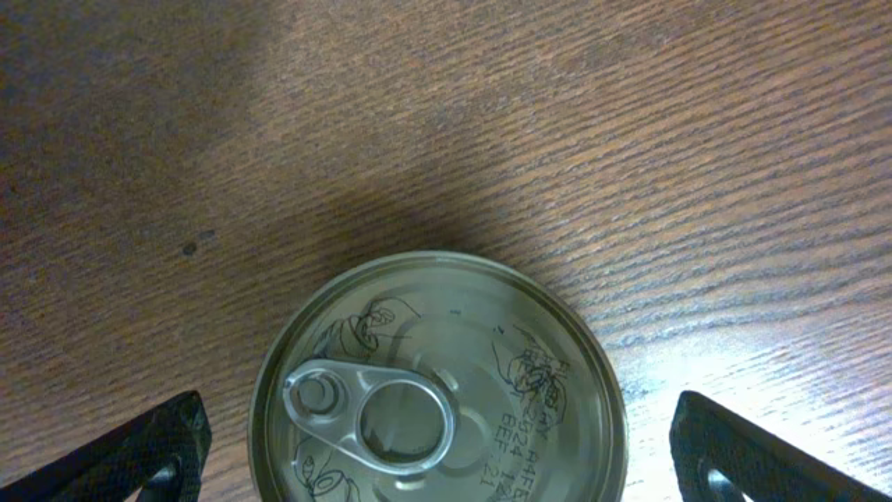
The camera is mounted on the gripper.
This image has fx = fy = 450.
The tin can sits 4 in from the camera.
